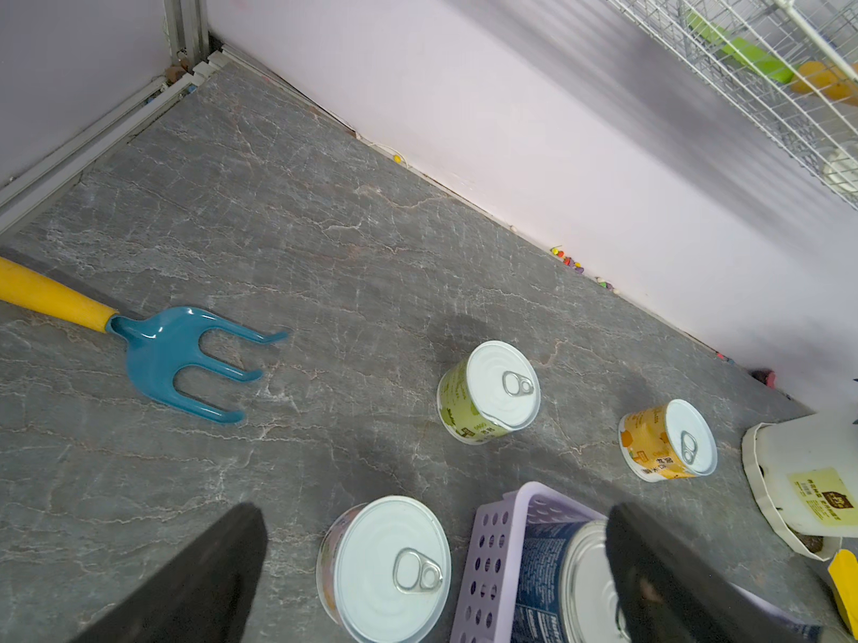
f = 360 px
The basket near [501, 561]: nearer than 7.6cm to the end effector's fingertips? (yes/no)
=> no
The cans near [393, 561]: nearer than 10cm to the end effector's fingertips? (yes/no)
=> no
